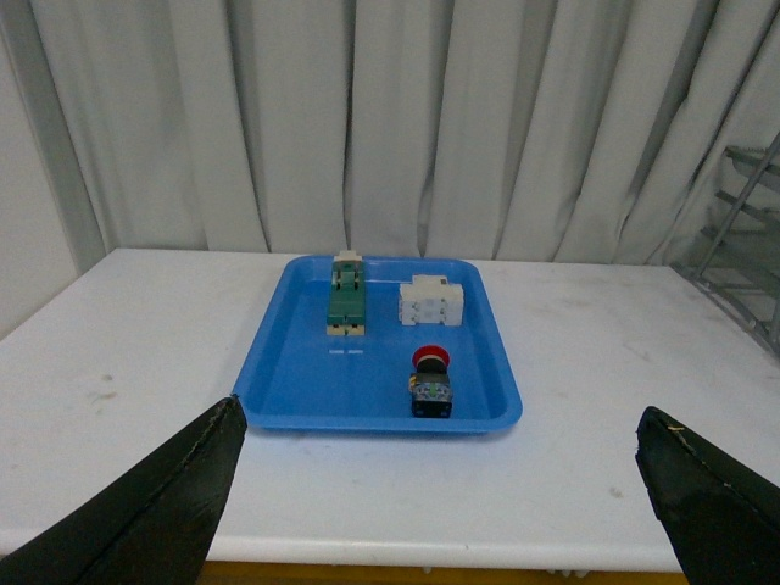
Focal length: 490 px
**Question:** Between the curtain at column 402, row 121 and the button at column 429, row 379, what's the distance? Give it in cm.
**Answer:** 34.7 cm

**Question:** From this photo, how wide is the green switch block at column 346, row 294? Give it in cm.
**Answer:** 4.1 cm

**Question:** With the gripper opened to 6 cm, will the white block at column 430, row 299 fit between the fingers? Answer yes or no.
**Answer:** No

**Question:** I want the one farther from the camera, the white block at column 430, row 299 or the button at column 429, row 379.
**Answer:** The white block

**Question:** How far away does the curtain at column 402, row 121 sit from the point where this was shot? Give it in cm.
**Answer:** 62.3 cm

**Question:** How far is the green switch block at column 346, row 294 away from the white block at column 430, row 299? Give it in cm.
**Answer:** 10.1 cm

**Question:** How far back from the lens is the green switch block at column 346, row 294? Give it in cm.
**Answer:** 58.5 cm

